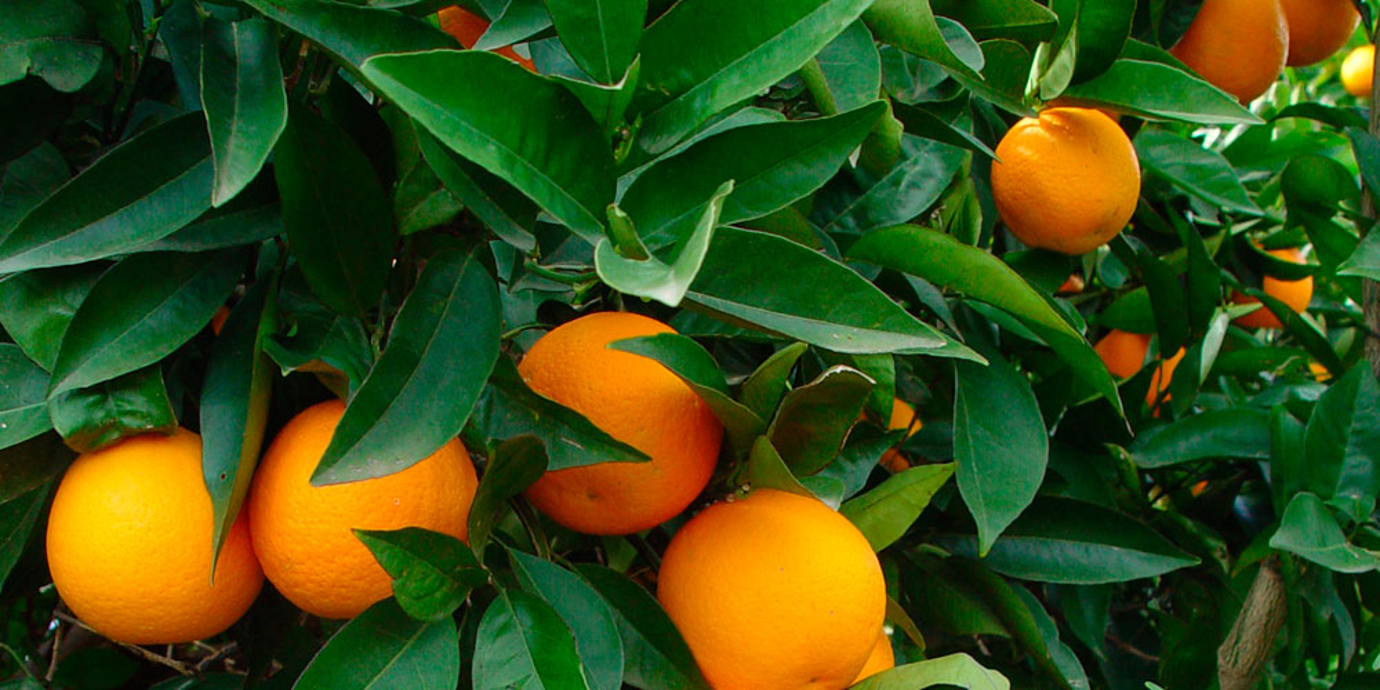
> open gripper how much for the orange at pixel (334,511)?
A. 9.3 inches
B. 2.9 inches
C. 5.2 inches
B
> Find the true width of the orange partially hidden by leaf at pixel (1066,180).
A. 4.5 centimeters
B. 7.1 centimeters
B
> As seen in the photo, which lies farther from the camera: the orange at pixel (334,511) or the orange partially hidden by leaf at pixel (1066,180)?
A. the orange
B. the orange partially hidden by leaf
B
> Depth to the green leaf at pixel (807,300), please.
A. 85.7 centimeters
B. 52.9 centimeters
B
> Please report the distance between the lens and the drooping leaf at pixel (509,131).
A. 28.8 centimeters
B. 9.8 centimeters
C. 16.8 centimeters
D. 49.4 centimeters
D
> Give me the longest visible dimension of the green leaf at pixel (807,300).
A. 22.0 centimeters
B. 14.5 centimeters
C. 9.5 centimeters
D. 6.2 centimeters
C
